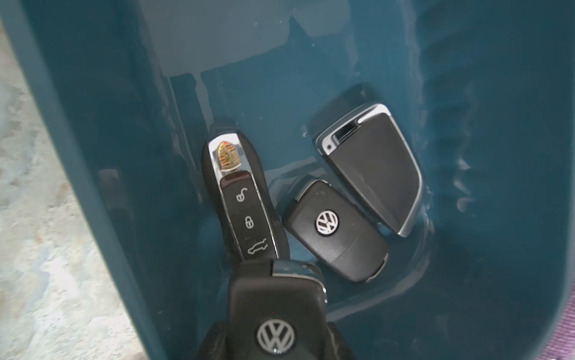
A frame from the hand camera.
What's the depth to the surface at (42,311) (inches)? About 4.7 in from the camera.
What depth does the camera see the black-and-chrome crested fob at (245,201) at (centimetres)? It's roughly 11.3 cm from the lens.
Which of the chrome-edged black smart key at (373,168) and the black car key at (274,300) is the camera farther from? The chrome-edged black smart key sits farther back.
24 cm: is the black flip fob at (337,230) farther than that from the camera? No.
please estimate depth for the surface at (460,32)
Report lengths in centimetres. Around 12.3 cm.
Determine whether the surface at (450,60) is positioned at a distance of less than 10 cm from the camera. No.
